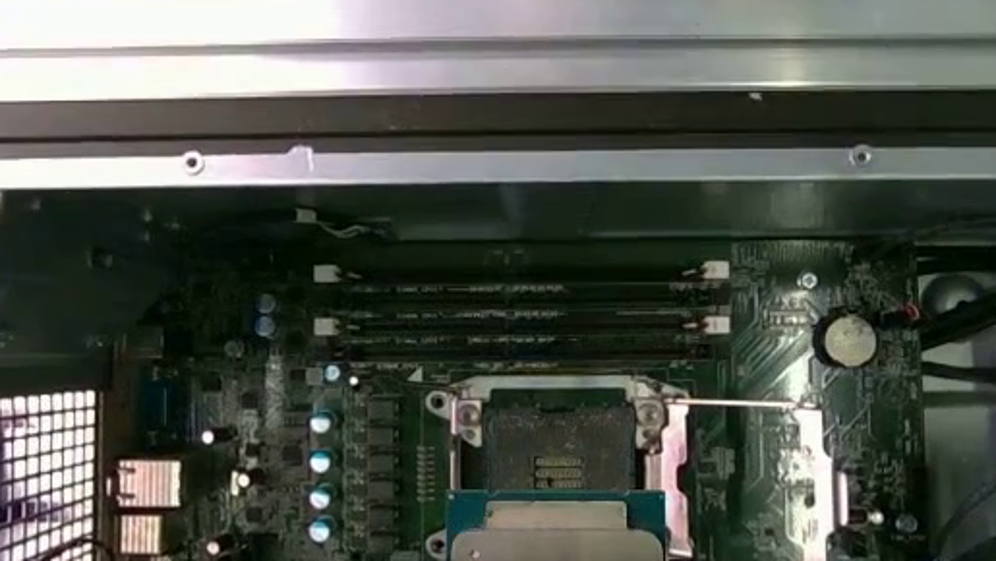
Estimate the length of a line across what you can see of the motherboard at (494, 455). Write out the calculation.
Actual size ≈ 30.7 cm
Opposite edges: (133, 451), (924, 461)
Apparent size = √((924 − 133)² + (461 − 451)²) = 791 px
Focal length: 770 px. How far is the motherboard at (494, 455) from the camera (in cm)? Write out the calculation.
Distance = focal length × actual size ÷ apparent size = 770 × 30.7 ÷ 791 = 29.9 cm
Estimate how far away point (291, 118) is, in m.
0.159
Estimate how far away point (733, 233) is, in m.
0.296
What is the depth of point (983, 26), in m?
0.326
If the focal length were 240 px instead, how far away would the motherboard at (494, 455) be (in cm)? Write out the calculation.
Distance = focal length × actual size ÷ apparent size = 240 × 30.7 ÷ 791 = 9.3 cm
